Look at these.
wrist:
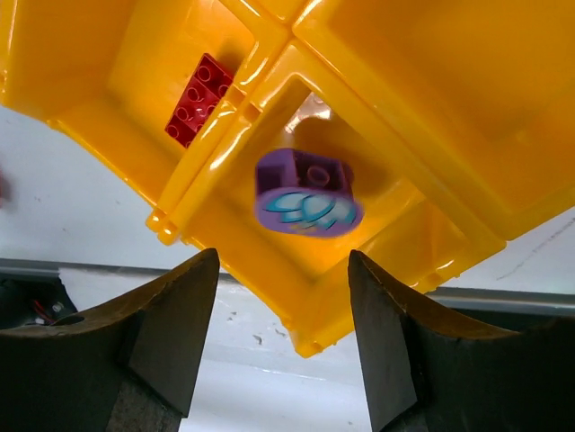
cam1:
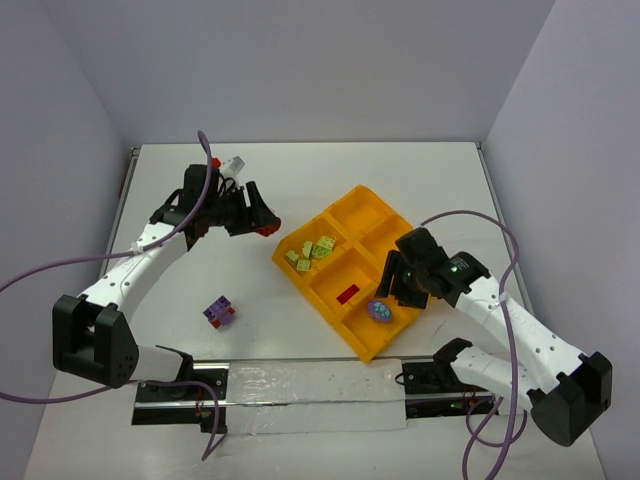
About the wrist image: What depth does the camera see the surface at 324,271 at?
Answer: The camera is 27.7 centimetres from the surface at 324,271.
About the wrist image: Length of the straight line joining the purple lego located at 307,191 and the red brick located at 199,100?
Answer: I'd say 9.4 centimetres.
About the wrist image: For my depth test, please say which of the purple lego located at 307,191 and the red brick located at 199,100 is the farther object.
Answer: the red brick
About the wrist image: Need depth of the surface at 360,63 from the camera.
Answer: Roughly 12.8 centimetres from the viewpoint.
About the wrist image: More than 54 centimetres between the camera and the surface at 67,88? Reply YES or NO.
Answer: NO
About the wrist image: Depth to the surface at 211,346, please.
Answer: Around 40.3 centimetres.
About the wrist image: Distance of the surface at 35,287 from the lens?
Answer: It's roughly 45.2 centimetres from the lens.
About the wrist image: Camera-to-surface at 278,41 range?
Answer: Somewhere near 13.1 centimetres.
